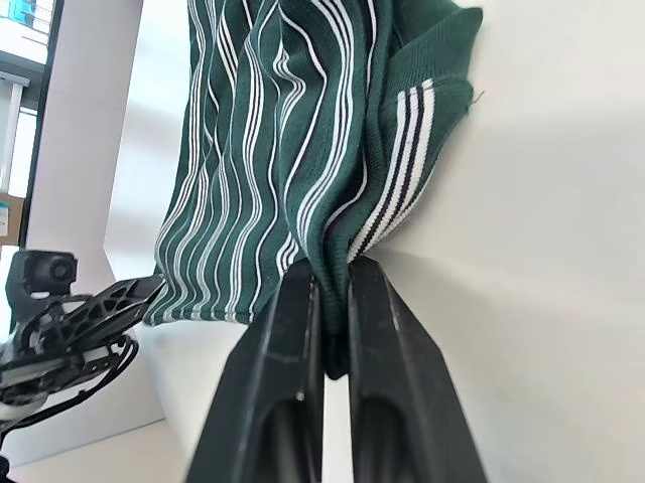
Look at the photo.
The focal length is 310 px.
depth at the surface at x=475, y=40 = 8.3 centimeters
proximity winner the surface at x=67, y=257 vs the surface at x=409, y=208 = the surface at x=409, y=208
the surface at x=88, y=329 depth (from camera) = 22.6 centimeters
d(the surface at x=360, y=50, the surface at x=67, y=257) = 29.0 centimeters
